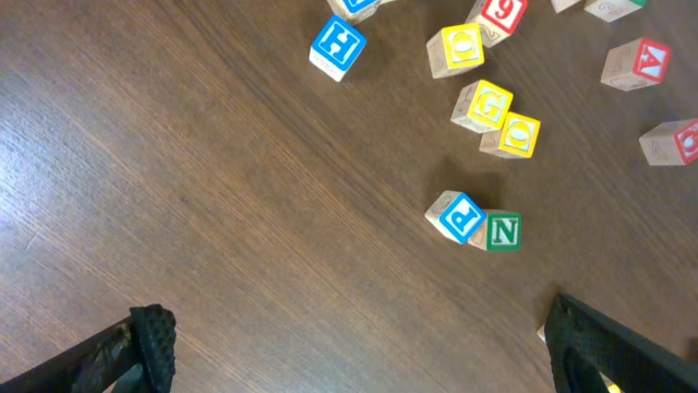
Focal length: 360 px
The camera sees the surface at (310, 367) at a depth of 296 millimetres.
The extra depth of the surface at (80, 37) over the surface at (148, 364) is 172 millimetres.
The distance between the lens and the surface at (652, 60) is 295 millimetres.
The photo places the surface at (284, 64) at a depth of 276 millimetres.
